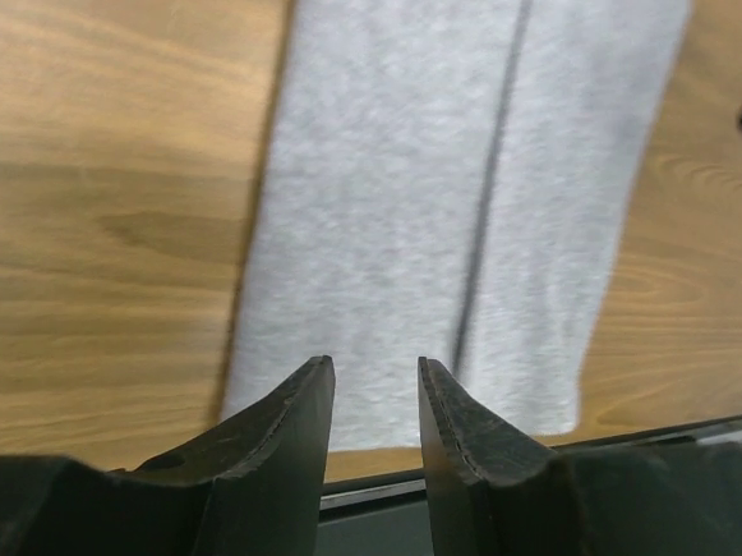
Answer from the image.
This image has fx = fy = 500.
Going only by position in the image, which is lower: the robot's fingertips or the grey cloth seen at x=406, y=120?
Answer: the robot's fingertips
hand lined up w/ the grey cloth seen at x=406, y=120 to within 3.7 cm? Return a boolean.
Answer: true
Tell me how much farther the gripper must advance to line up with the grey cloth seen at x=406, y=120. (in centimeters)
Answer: around 10.3 cm
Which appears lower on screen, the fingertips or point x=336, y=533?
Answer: point x=336, y=533
